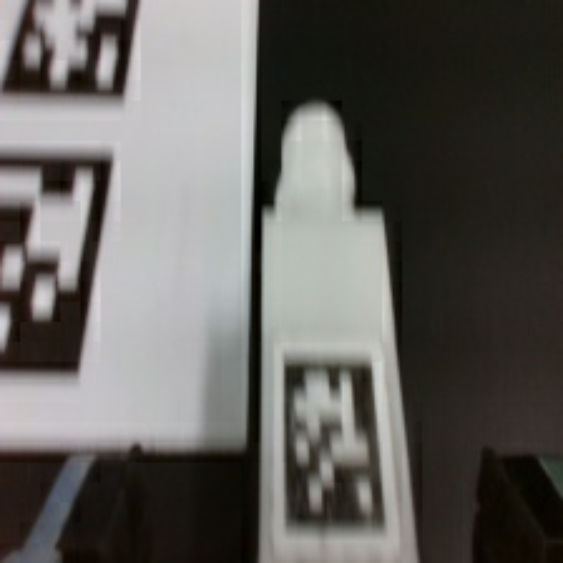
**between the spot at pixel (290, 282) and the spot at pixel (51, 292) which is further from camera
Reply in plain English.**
The spot at pixel (51, 292) is further.

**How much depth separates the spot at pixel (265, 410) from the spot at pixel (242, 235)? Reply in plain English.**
The spot at pixel (242, 235) is farther by 5.1 centimeters.

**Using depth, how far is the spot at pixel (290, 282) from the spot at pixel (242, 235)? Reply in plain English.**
4.5 centimeters or so.

